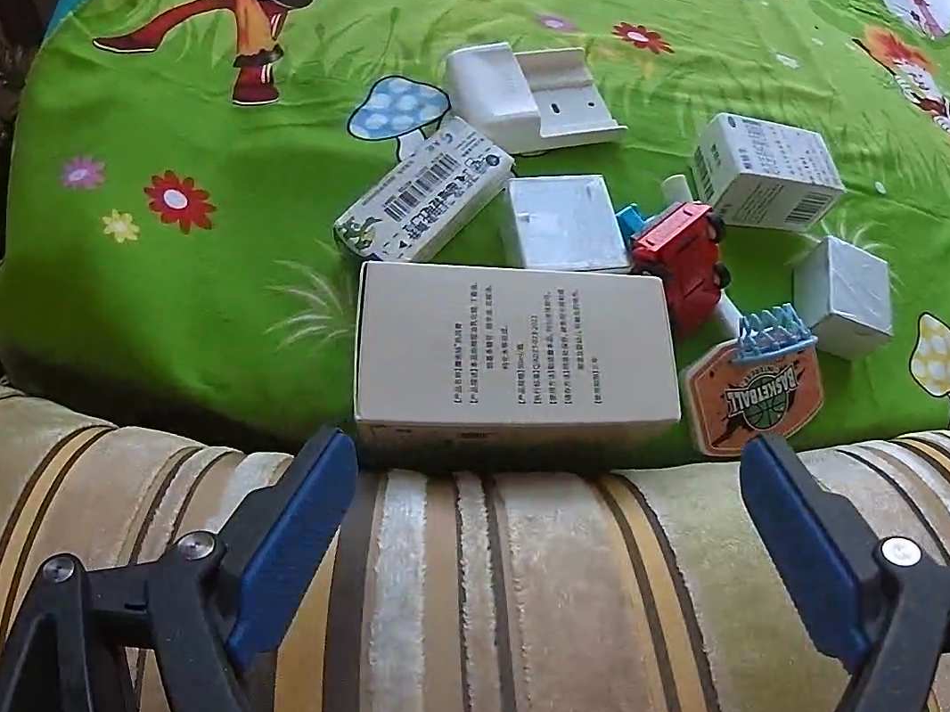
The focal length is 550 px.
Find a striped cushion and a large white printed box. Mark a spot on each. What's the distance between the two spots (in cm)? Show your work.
Striped cushion: at (511, 602), depth ≈ 11.4 cm
Large white printed box: at (516, 354), depth ≈ 15.8 cm
Gap in the image plane ≈ 5.5 cm
Depth gap = 15.8 − 11.4 = 4.4 cm
Straight-line distance = √(gap in the image plane² + depth gap²) = √(5.5² + 4.4²) = 7.0 cm
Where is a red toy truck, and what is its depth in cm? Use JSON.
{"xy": [683, 249], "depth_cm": 19.7}
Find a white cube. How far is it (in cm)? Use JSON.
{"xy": [845, 307], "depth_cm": 21.8}
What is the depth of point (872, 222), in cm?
30.1
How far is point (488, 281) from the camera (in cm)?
16.6
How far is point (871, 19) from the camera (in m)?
0.481
